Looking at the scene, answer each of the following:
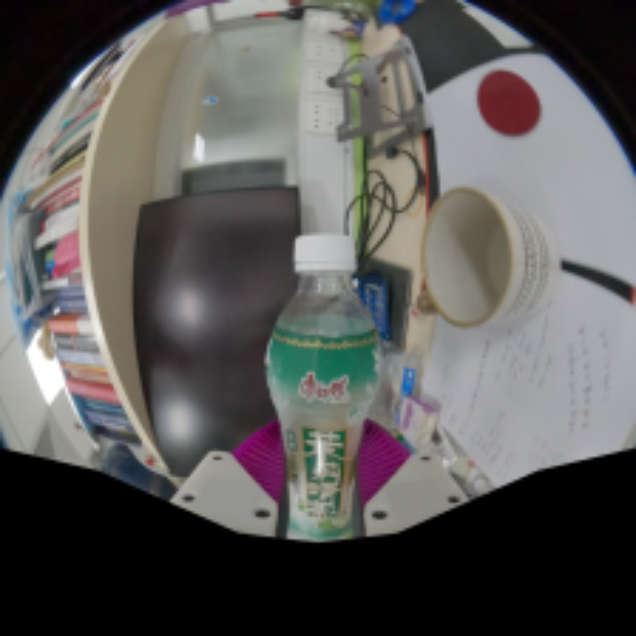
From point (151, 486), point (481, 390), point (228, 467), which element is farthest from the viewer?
point (151, 486)

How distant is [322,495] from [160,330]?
389mm

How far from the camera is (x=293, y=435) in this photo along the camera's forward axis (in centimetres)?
10.7

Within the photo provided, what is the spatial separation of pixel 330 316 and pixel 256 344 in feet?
1.085

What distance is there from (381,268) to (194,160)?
0.455m

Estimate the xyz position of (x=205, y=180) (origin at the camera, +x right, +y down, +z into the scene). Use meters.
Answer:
(-0.239, -0.289, 0.427)

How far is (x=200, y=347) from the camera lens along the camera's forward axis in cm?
38.8

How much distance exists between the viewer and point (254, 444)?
0.109 m

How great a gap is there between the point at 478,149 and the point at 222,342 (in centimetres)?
44.9

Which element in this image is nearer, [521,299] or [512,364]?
[521,299]

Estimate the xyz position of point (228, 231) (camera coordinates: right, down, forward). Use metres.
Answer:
(-0.155, -0.147, 0.389)

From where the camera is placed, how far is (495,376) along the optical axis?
0.619 feet

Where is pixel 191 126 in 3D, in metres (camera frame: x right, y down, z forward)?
(-0.282, -0.423, 0.364)

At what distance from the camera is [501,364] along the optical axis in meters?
0.182

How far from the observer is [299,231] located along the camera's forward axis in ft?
1.364

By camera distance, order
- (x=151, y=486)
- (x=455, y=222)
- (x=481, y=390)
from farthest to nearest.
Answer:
(x=151, y=486) > (x=481, y=390) > (x=455, y=222)

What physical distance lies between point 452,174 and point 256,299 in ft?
1.129

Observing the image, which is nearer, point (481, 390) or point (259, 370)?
point (481, 390)

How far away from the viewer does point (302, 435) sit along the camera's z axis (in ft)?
0.345

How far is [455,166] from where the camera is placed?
0.205 m

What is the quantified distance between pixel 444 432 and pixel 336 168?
0.508 m

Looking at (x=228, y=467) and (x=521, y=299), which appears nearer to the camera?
(x=228, y=467)

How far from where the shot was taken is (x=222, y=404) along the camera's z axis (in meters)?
0.398
